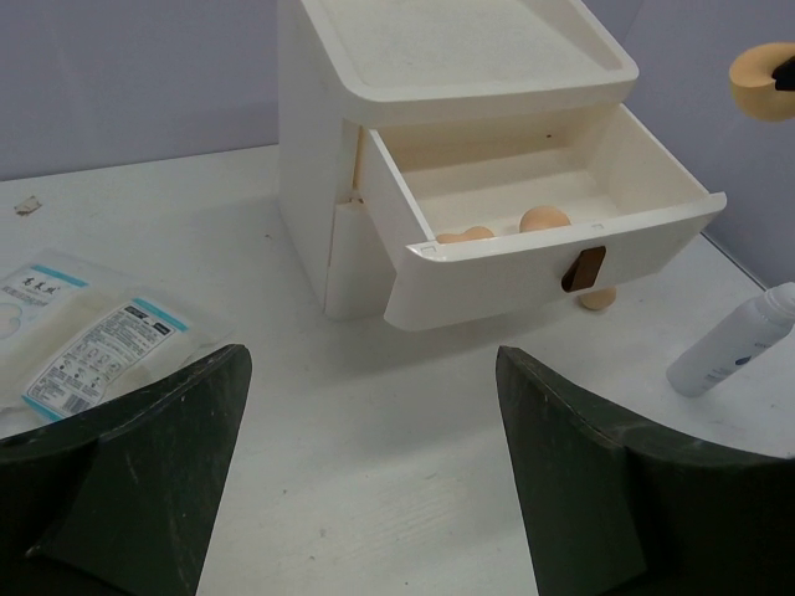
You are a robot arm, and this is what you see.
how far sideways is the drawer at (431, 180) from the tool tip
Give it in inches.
Right 1.6 in.

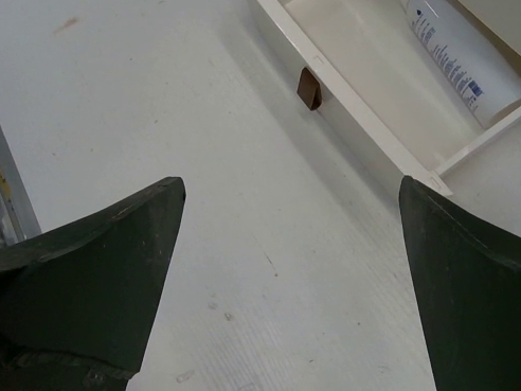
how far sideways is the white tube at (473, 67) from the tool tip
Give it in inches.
Right 5.5 in.

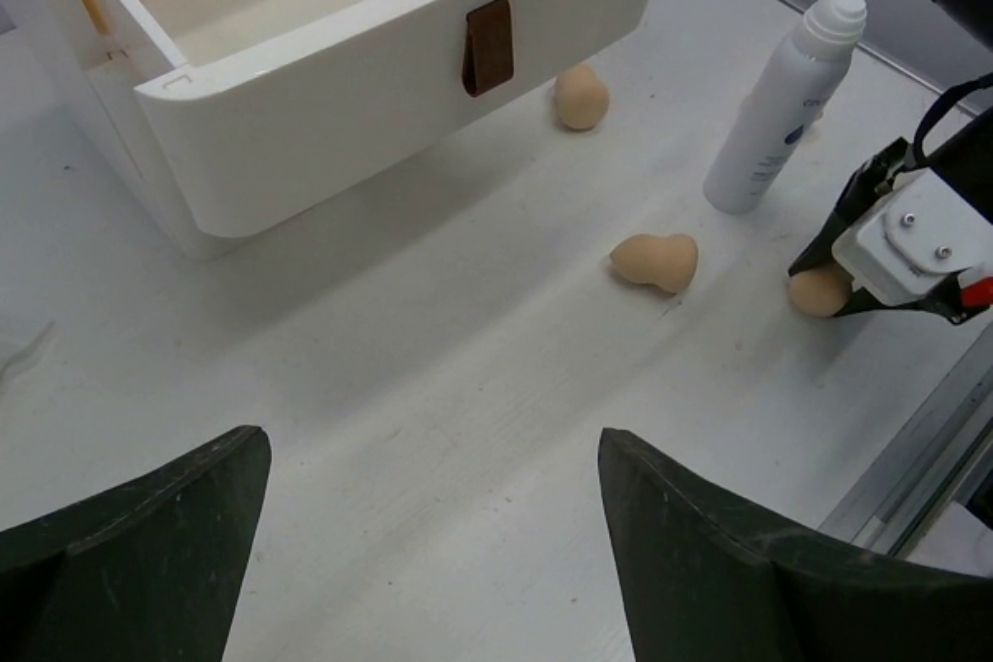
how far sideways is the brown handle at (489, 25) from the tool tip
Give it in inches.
Right 0.7 in.

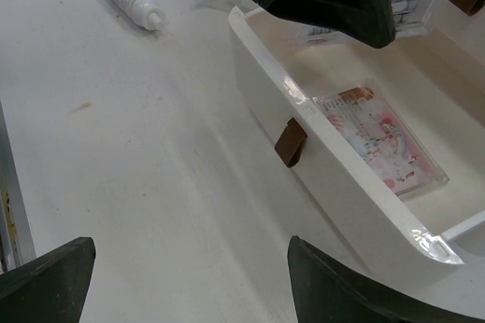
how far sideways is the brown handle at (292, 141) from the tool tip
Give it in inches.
Right 2.8 in.

